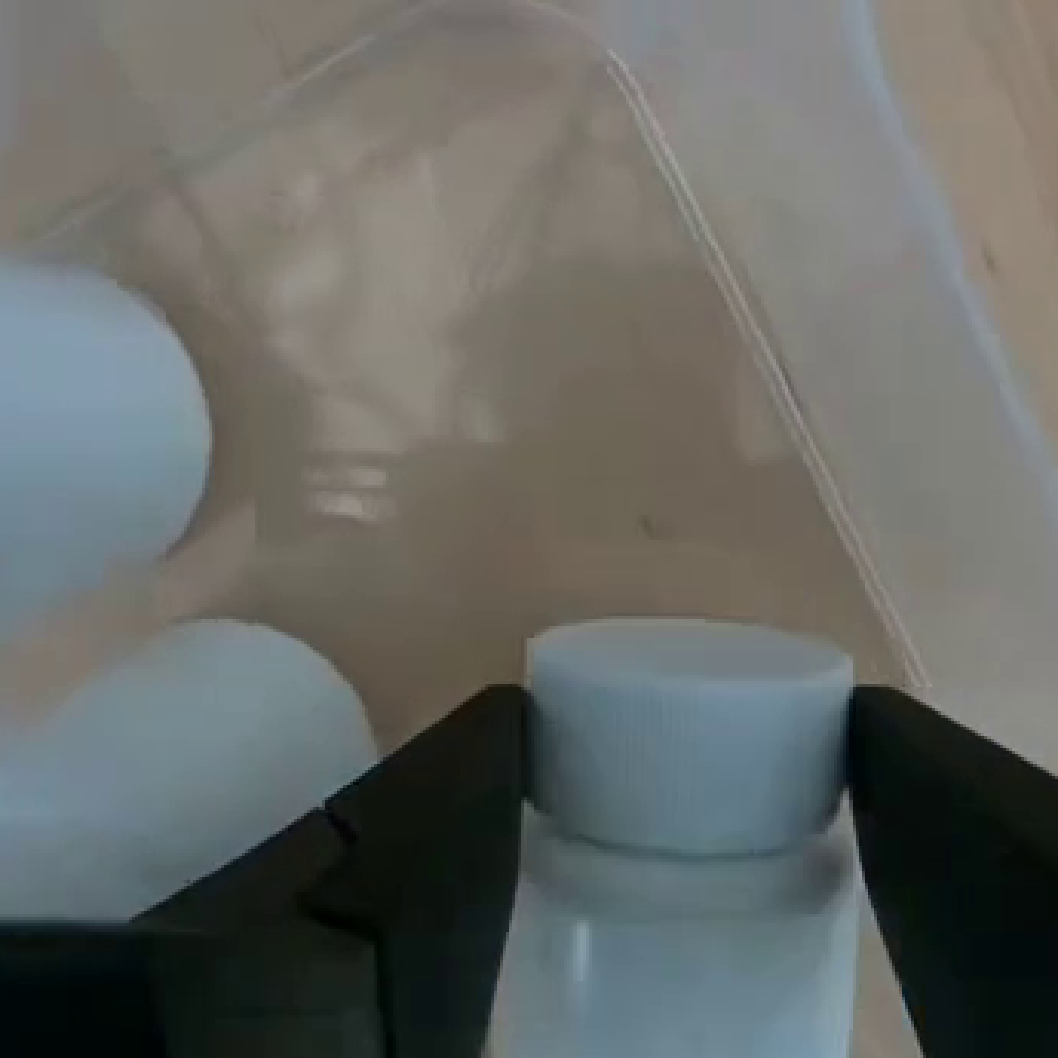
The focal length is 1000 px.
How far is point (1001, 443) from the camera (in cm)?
12.6
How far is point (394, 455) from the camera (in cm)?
12.9
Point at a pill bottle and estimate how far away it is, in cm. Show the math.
Position in the image: (682, 805)
Edge pixels: (526, 857), (853, 875)
Apparent span = sqrt((853 - 526)**2 + (875 - 857)**2) = 327 px
Actual span ~ 3.2 cm
Distance from the camera = focal length * actual span / apparent span = 1000 * 3.2 / 327 = 9.8 cm
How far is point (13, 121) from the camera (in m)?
0.122
